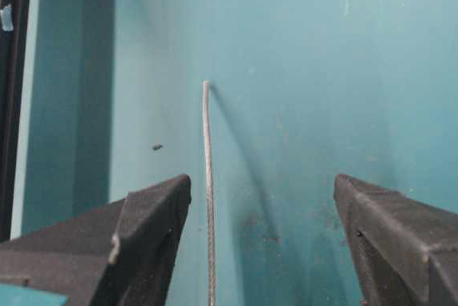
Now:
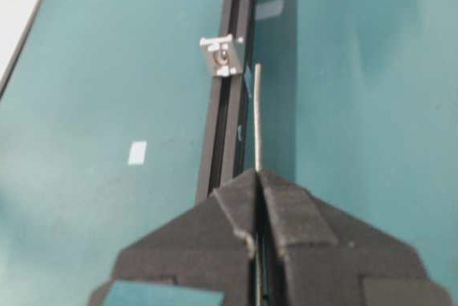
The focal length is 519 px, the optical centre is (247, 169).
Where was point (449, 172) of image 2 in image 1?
[331, 78]
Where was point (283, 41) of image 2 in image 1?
out of view
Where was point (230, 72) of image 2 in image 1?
out of view
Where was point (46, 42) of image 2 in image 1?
out of view
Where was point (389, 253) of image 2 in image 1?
on the gripper
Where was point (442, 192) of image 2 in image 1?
[319, 108]
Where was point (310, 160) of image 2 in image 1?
[138, 56]
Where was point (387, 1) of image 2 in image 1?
out of view
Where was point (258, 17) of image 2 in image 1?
out of view
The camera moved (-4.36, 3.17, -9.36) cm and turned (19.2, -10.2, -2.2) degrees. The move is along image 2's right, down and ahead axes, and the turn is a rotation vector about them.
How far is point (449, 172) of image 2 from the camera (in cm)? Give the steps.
Same point in image 1: (331, 78)
Lens distortion: small
Corrected for the turn = (331, 78) rotated by (-19.2, 10.2, 2.2) degrees = (431, 259)
Parallax in y = 259 - 172 = 87 px
Pixels from centre = 259 - 169 = 90 px
Depth = (focal length × move down - pixels from centre × move ahead) / parallax = (519 × 3.17 - 90 × (-9.36)) / 87 = (1645.23 - (-842.4)) / 87 = 2487.63 / 87 = 28.6 cm
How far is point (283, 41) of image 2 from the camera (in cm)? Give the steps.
Same point in image 1: out of view, so can't triangulate
Depth by eye ≈ 38.0 cm
